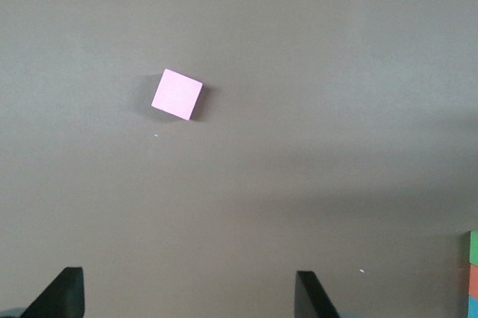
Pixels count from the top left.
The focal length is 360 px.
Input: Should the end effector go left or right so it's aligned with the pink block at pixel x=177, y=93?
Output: Confirmed: left.
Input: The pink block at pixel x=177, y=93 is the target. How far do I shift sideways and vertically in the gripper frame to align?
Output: The gripper should go 4.3 centimeters to the left and 11.9 centimeters up.
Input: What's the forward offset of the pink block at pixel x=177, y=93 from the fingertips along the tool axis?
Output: That'd be 38.5 centimeters.
